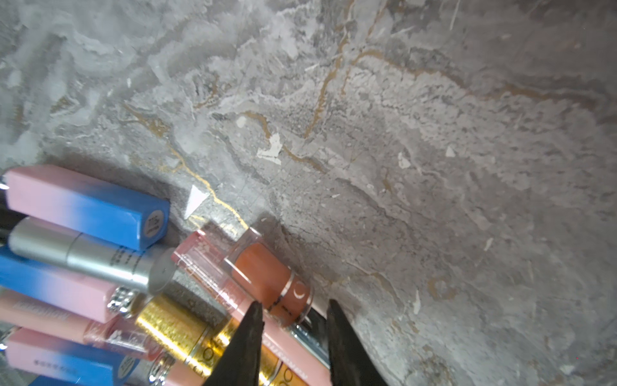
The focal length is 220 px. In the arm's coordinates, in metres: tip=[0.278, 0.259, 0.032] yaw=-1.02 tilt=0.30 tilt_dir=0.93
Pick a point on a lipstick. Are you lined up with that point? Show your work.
Lipstick: pixel (123, 216)
Going straight down, the gripper lands at: (297, 311)
Offset right in the picture: about -0.080 m
Offset up in the picture: about 0.038 m
Picture right, in the arm's axes = (cos(yaw), sin(yaw)) = (cos(-1.02), sin(-1.02)) = (0.523, -0.852)
Picture up, in the arm's axes = (-sin(yaw), cos(yaw)) = (0.852, 0.523)
Move = offset right * picture right + offset up * picture up = -0.080 * (0.523, -0.852) + 0.038 * (0.852, 0.523) = (-0.009, 0.088) m
Target = tip + move = (0.278, 0.259) + (-0.009, 0.088) = (0.269, 0.347) m
Length of the move = sqrt((-0.009)^2 + 0.088^2) = 0.088 m
Lined up (within 0.02 m)? 0.088 >= 0.02, so no
